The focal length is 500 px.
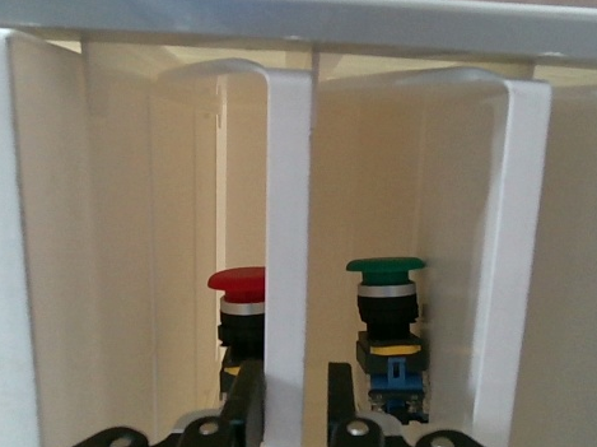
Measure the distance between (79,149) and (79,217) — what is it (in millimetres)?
19

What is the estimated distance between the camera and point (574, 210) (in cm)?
21.7

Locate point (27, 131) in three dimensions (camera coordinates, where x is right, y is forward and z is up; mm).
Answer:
(-62, 116, 21)

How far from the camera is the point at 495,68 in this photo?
0.453 feet

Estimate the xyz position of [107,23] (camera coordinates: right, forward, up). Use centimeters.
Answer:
(-4.6, 12.1, 4.8)

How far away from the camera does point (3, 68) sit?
0.11 meters

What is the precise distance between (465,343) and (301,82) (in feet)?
0.34

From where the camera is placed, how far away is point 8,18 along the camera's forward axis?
4.74 inches

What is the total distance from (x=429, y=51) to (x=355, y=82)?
3.5 centimetres

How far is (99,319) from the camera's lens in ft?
0.53

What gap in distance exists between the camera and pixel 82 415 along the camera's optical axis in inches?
5.77

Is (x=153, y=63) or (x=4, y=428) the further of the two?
(x=153, y=63)

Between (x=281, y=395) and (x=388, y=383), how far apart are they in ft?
0.30

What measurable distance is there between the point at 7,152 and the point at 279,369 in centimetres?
9.0

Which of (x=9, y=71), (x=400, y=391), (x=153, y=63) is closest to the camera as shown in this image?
(x=9, y=71)

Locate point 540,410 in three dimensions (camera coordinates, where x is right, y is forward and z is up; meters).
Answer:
(0.122, 0.241, -0.094)

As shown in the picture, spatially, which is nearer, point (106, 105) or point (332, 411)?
point (332, 411)

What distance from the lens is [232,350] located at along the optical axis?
22.7 centimetres

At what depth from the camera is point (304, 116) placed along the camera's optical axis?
13.2 centimetres

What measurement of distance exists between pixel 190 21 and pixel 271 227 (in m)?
0.06

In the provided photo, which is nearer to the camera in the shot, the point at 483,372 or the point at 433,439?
the point at 433,439

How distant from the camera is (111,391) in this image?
0.17m

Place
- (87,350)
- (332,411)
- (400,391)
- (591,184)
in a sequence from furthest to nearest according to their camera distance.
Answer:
(400,391) → (591,184) → (87,350) → (332,411)
